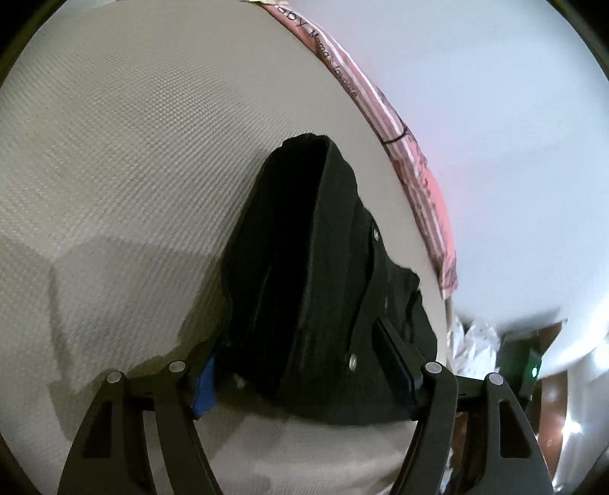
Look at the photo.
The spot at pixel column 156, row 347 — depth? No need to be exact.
82 millimeters.
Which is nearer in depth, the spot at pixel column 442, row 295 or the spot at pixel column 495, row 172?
The spot at pixel column 495, row 172.
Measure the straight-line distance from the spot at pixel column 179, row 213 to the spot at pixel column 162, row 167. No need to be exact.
28 millimeters.
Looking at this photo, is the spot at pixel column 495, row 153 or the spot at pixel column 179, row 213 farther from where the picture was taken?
The spot at pixel column 495, row 153.
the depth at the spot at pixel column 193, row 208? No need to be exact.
113 millimeters.
